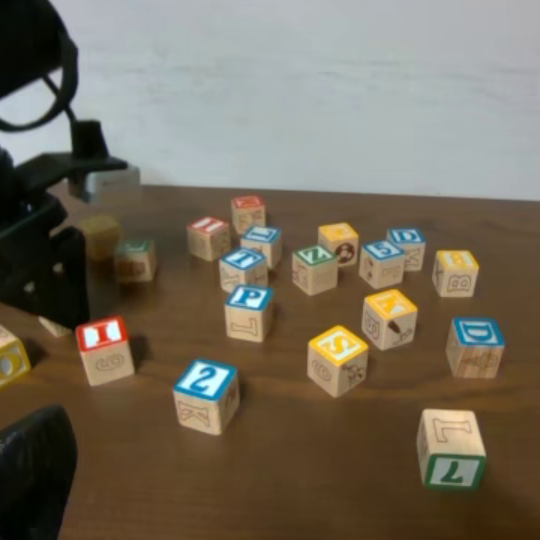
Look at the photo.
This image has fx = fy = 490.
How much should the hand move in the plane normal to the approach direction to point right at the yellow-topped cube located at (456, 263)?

Right by 11.7 centimetres / down by 9.4 centimetres.

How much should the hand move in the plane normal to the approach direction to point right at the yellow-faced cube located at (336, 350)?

Right by 1.4 centimetres / down by 10.6 centimetres.

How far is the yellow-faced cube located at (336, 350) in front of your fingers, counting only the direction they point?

19.0 centimetres.

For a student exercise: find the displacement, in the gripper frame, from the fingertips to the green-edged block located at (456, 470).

Right by 7.5 centimetres / down by 13.2 centimetres / forward by 11.7 centimetres.

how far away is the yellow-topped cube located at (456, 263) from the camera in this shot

40.6 centimetres.

